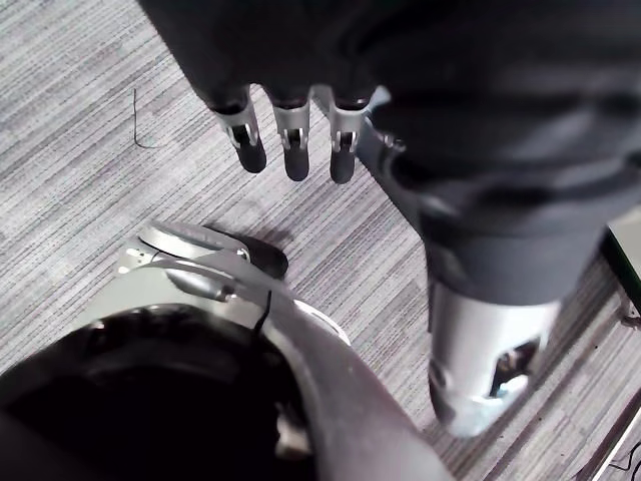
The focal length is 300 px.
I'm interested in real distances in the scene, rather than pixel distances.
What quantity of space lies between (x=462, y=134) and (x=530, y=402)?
2.897 feet

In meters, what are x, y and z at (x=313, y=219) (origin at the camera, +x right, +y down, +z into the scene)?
(-0.031, -0.057, 0.591)

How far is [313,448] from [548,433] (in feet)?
3.037

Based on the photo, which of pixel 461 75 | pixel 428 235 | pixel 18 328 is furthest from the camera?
pixel 18 328

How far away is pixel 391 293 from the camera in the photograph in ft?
2.066

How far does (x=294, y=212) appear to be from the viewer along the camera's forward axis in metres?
0.582

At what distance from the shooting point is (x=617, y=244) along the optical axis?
721 millimetres

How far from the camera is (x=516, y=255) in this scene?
0.069 meters

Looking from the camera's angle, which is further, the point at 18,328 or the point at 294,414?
the point at 18,328

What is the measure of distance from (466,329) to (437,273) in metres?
0.019

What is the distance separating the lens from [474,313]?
8.4 cm

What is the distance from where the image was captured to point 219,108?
0.123 m

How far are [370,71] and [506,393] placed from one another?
103mm

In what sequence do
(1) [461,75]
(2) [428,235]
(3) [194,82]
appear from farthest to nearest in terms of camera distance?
(3) [194,82] > (2) [428,235] > (1) [461,75]

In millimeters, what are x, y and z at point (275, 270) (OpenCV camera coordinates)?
(-99, 38, 554)

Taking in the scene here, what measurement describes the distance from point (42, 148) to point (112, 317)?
0.565 m

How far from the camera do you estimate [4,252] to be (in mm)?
478

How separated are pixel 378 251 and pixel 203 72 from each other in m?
0.550

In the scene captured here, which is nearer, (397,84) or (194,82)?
(397,84)

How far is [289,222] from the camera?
0.581 m

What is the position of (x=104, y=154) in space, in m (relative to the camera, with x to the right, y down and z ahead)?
(-0.378, -0.158, 0.509)

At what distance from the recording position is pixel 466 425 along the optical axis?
0.352ft

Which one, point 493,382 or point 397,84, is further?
point 493,382
